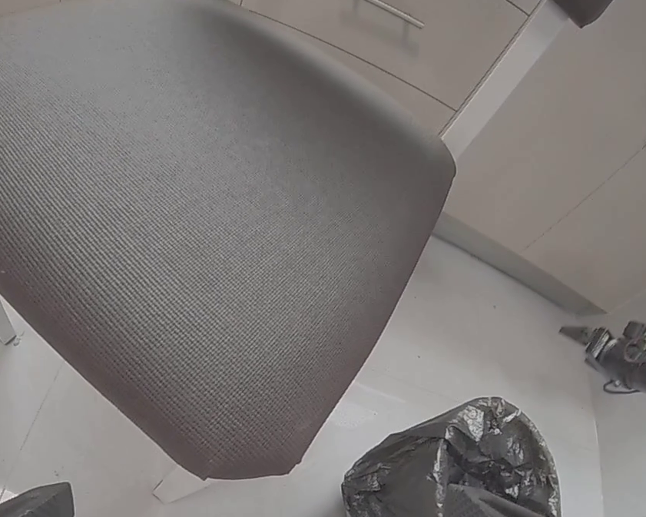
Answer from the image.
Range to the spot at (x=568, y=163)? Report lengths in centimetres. Its depth is about 80.1 cm.
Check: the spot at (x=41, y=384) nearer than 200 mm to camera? no
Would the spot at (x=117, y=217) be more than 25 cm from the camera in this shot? no
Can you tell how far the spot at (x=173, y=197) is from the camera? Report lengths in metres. 0.184 m, roughly.
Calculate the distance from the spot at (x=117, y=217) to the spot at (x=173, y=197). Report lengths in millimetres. ~31 mm
